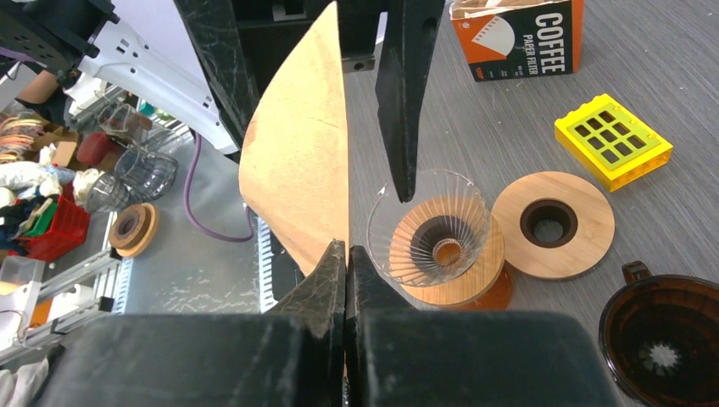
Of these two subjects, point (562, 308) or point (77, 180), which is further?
point (77, 180)

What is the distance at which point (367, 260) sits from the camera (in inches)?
4.76

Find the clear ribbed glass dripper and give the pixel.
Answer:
(428, 233)

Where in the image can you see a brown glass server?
(666, 339)

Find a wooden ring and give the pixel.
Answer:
(552, 225)

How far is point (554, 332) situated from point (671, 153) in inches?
19.21

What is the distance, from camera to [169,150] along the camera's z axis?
884 mm

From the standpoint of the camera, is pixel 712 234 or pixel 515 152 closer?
pixel 712 234

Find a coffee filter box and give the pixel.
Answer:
(517, 35)

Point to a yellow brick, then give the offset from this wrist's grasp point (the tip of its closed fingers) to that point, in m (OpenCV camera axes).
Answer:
[612, 140], offset (0.284, -0.092, 0.246)

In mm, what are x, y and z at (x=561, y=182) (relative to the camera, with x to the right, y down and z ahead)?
(227, -28, 401)

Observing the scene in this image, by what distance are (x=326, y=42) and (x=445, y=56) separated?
21.22 inches

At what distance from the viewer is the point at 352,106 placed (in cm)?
66.1

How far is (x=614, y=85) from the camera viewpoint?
45.2 cm

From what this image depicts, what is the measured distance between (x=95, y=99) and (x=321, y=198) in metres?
1.404

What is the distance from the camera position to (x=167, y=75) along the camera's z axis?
43.8cm

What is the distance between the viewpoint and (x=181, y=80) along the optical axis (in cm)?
45.1

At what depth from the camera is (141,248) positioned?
0.751 meters

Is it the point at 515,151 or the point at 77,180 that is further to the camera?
the point at 77,180

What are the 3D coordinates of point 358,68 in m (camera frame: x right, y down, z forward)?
(0.002, -0.082, 0.214)

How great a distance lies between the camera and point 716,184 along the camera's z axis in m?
0.362

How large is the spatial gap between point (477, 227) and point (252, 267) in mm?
416
